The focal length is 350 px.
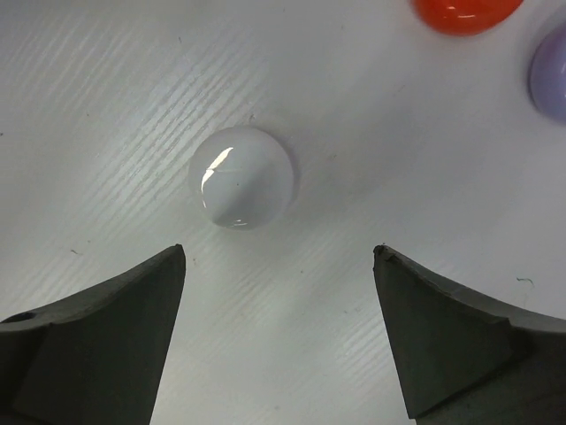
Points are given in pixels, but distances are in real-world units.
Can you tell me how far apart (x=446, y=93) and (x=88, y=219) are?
192 mm

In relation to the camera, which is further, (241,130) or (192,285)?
(192,285)

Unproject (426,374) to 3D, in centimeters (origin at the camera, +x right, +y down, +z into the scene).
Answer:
(4.0, 4.5, 9.6)

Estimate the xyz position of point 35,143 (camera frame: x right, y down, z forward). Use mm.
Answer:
(-126, -35, 174)

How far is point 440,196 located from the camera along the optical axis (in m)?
0.175

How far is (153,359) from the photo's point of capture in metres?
0.113

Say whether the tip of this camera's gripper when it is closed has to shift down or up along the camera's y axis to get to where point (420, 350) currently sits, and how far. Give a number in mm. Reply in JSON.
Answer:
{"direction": "down", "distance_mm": 23}

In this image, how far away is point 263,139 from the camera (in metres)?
0.169

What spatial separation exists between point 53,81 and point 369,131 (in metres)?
0.155

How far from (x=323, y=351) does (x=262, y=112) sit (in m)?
0.137

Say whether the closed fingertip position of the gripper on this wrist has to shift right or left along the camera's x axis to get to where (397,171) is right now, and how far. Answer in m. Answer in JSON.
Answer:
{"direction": "right", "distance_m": 0.059}

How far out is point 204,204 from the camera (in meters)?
0.179

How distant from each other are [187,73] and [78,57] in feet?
0.174

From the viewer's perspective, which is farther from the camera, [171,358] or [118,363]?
[171,358]

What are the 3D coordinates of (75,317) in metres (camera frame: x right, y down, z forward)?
(-0.045, 0.022, 0.074)

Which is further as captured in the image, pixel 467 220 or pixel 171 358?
pixel 171 358

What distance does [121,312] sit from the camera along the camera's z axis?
0.295 ft

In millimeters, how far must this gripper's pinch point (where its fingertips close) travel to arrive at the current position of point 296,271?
42

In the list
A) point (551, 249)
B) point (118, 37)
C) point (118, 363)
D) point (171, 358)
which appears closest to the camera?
point (118, 363)

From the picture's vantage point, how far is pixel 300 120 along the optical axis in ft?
0.550

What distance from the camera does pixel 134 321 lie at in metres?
0.098

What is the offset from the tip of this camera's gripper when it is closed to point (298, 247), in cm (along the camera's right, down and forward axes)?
(1.0, 0.1, 3.5)

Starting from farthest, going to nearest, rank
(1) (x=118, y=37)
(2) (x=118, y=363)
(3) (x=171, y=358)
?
(3) (x=171, y=358) > (1) (x=118, y=37) > (2) (x=118, y=363)

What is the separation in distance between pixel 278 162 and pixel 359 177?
0.042 meters

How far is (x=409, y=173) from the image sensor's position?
172 mm

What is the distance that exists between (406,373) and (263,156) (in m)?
0.112

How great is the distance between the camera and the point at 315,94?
164mm
